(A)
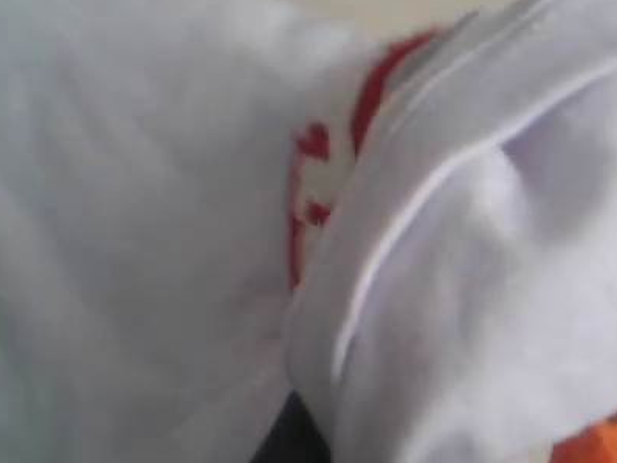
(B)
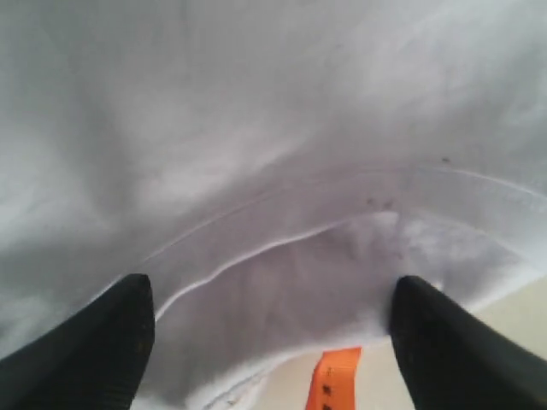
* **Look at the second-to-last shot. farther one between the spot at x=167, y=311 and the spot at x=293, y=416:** the spot at x=167, y=311
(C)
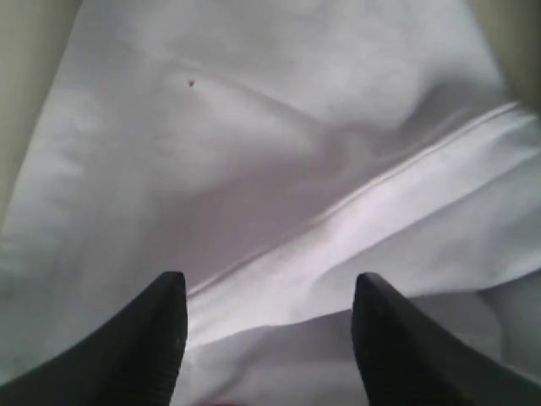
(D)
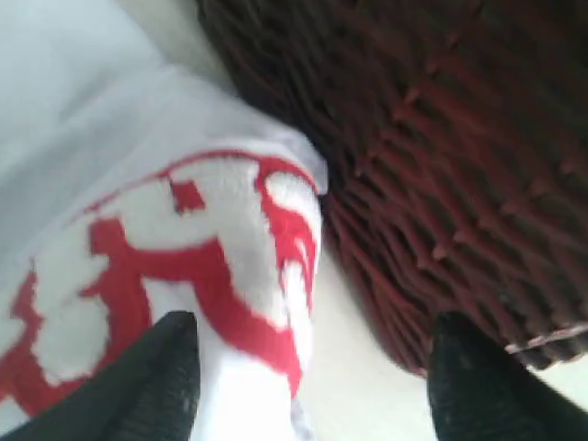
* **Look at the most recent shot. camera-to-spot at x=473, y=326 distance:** 0.108 m
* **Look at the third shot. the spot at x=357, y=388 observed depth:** 0.189 m
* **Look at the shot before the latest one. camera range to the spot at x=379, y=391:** 0.098 m
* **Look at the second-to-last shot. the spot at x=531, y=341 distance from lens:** 0.203 m
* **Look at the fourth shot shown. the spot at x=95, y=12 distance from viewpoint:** 0.282 m
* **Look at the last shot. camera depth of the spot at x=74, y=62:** 0.272 m
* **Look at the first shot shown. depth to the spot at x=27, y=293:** 0.270 m
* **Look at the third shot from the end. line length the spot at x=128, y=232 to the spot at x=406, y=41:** 0.112 m
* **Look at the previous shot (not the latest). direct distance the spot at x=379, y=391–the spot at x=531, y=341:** 0.148 m
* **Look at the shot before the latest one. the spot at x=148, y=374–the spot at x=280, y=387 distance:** 0.115 m
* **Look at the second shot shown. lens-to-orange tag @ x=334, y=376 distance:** 0.133 m
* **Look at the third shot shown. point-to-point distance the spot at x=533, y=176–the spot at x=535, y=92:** 0.045 m
